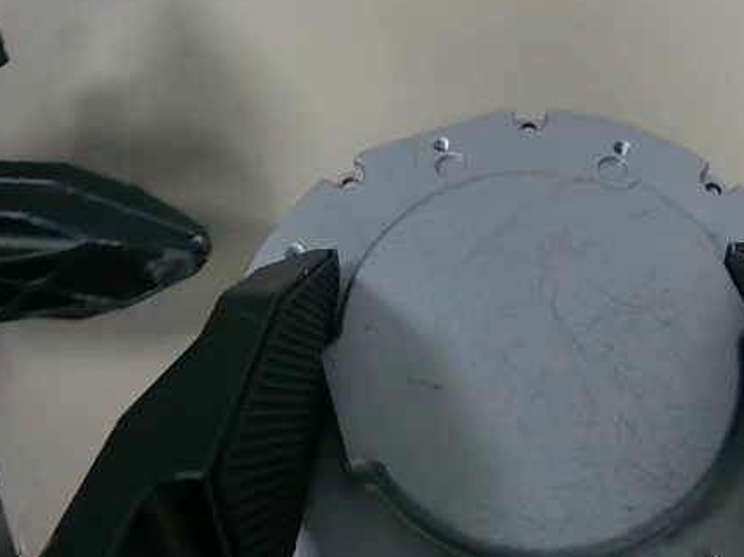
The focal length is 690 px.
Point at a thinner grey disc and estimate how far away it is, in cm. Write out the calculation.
Location: (533, 364)
Endpoints: (348, 296), (729, 423)
Apparent size = √((729 − 348)² + (423 − 296)²) = 402 px
True size ≈ 5.2 cm
Distance from the camera = focal length × true size / apparent size = 690 × 5.2 / 402 = 8.9 cm
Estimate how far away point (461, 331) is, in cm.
9.1
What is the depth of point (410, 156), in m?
0.112
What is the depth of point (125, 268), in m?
0.128
